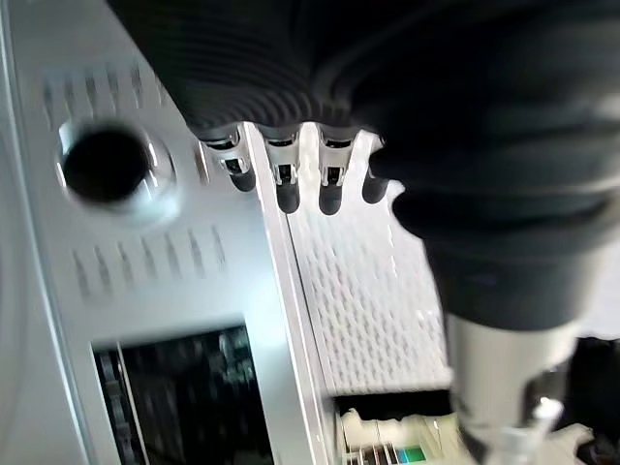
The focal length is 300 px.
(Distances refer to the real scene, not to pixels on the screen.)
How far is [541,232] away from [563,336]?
0.04 metres

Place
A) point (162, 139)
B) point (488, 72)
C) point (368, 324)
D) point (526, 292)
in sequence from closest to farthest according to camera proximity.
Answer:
point (488, 72) → point (526, 292) → point (162, 139) → point (368, 324)

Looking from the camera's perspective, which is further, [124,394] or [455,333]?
[124,394]

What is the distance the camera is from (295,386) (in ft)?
0.70

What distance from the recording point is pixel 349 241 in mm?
303

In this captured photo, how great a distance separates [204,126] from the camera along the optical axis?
9.8 cm

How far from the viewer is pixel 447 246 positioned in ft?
0.25

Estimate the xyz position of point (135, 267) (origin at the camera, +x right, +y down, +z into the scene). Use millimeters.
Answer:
(-120, 11, 202)

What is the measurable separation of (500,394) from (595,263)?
0.06 metres

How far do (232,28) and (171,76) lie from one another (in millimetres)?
25

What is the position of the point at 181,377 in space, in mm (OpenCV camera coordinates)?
(-92, 86, 208)

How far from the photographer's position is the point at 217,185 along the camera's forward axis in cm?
20.1

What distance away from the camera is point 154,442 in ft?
0.69

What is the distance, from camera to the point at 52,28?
0.20 meters

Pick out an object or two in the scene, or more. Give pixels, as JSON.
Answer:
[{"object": "control knob", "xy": [105, 165]}]

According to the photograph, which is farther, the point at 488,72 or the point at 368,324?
the point at 368,324

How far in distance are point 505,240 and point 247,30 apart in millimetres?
70

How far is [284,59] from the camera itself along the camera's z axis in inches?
2.66
